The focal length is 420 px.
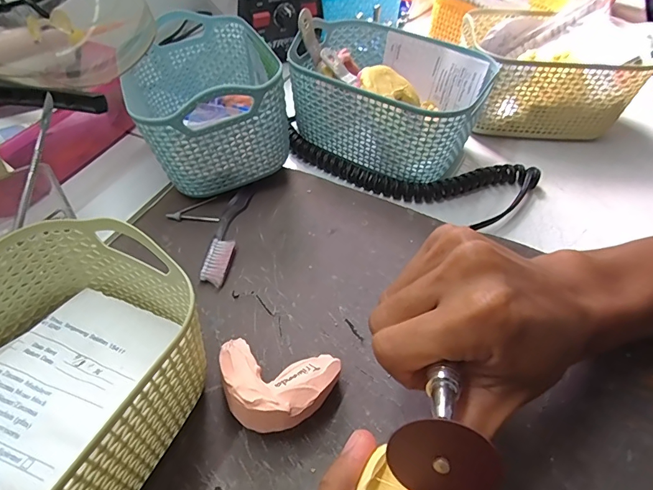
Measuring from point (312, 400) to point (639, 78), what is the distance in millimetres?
392

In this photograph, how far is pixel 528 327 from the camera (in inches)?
6.41

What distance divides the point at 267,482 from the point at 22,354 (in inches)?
5.61

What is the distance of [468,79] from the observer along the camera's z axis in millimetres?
373

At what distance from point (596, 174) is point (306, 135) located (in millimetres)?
280

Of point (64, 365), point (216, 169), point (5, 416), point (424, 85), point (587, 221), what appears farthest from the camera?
point (424, 85)

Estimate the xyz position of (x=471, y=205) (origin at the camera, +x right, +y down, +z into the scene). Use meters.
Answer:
(0.125, -0.034, 0.365)

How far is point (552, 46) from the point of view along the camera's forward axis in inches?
17.42

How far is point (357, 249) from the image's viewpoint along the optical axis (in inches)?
12.63

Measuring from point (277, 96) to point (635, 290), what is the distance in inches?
9.99

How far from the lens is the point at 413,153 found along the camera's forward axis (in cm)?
33.7

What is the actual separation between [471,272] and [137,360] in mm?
174

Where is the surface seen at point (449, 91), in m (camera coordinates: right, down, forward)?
(0.114, -0.143, 0.391)

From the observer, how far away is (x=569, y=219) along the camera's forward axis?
36.0 cm

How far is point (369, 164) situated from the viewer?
0.372m

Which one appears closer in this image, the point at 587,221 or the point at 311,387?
the point at 311,387

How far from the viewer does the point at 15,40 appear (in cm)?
33.1

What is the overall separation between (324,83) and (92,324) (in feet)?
0.800

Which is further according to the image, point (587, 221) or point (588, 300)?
point (587, 221)

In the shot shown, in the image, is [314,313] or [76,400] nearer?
[76,400]

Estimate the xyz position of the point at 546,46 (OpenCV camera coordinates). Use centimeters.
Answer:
(22.8, -20.7, 43.9)

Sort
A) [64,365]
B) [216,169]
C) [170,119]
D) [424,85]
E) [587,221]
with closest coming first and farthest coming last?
[64,365] → [170,119] → [216,169] → [587,221] → [424,85]

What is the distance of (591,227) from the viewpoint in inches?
13.91
